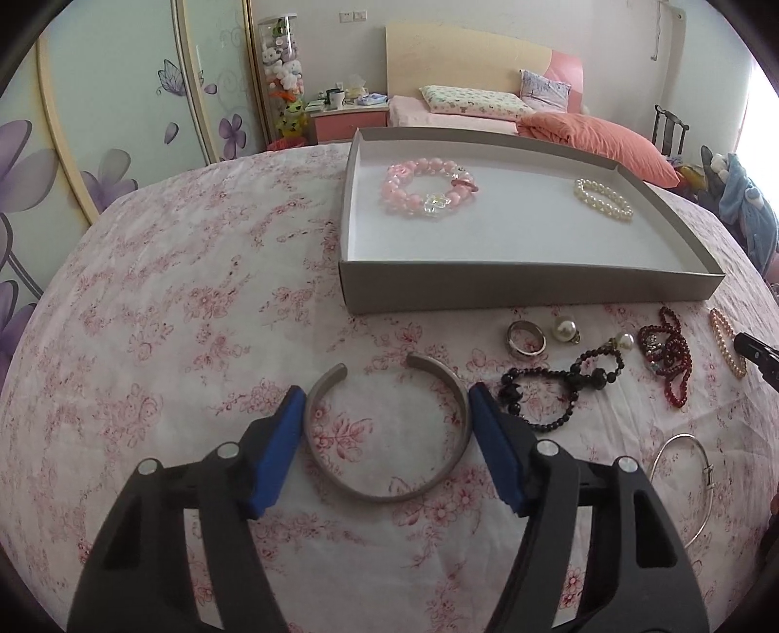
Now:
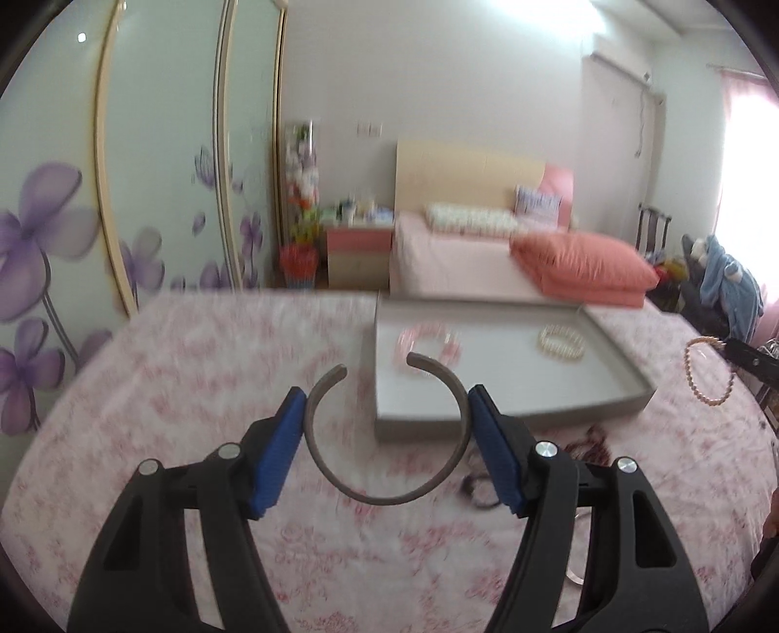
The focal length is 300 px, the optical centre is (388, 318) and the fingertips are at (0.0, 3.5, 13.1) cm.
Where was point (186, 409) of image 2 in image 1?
[111, 311]
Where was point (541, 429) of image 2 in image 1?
[596, 302]
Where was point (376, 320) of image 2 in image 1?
[356, 156]
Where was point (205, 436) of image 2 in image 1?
[125, 342]
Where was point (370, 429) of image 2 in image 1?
[338, 288]
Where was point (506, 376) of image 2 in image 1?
[540, 225]
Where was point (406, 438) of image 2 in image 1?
[395, 307]
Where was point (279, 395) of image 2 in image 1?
[215, 266]
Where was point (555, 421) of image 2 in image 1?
[615, 288]
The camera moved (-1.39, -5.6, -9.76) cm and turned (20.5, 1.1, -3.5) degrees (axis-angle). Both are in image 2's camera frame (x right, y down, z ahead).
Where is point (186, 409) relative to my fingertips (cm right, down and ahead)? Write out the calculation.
Match in image 1: (111, 311)
Lens distortion: too large to triangulate
Depth by eye ≈ 24.5 cm
Right of the camera ≈ -20.6 cm
Down from the camera ≈ 9.3 cm
Offset = (right, down, depth) − fingertips = (-20.6, 9.3, 24.5) − (0.0, 3.5, 13.1) = (-20.6, 5.8, 11.4) cm
Would the fingertips close on that exact spot? no
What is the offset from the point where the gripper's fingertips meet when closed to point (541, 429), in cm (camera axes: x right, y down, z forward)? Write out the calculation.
Match in image 1: (596, 302)
Lens distortion: too large to triangulate
Depth by eye ≈ 24.6 cm
Right of the camera ≈ 14.7 cm
Down from the camera ≈ 10.7 cm
Offset = (right, down, depth) − fingertips = (14.7, 10.7, 24.6) − (0.0, 3.5, 13.1) = (14.7, 7.2, 11.5) cm
Would the fingertips close on that exact spot? no
